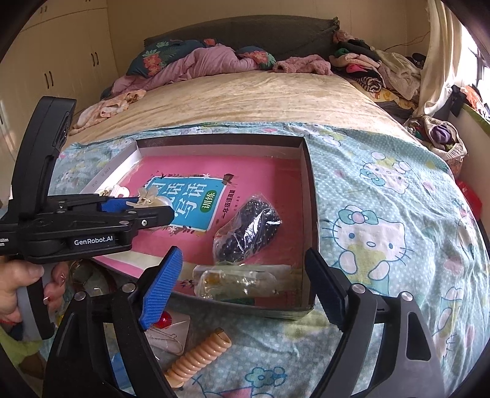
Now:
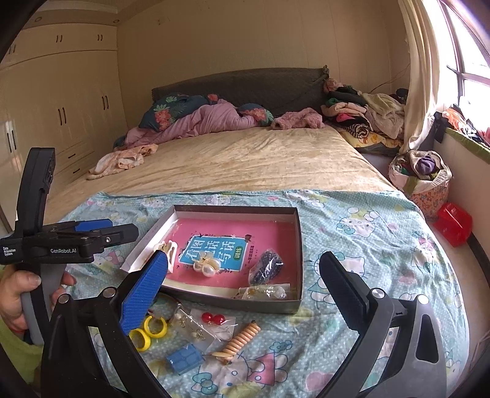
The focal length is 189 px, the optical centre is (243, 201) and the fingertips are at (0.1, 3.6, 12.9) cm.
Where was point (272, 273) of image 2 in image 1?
[260, 239]
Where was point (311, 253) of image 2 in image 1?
[328, 208]
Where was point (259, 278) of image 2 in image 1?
[232, 249]
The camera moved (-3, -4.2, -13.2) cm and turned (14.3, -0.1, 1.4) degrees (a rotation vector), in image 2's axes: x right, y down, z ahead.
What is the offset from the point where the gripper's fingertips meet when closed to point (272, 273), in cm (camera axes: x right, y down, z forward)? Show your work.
In image 1: (260, 239)
Lens distortion: too large to triangulate
Estimated depth ≈ 27.1 cm
Right of the camera ≈ 4.5 cm
Down from the camera ≈ 11.0 cm
From the fingertips = (right, down, depth) − fingertips = (4.5, 11.0, 27.1) − (0.1, 3.6, 12.9) = (4.4, 7.4, 14.2) cm
Between the fingers? no
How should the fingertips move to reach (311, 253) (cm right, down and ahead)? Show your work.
In image 1: (328, 208)
Lens distortion: too large to triangulate
Estimated depth ≈ 31.7 cm
Right of the camera ≈ 12.4 cm
Down from the camera ≈ 9.5 cm
From the fingertips = (right, down, depth) − fingertips = (12.4, 9.5, 31.7) − (0.1, 3.6, 12.9) = (12.3, 5.9, 18.8) cm
Between the fingers? no
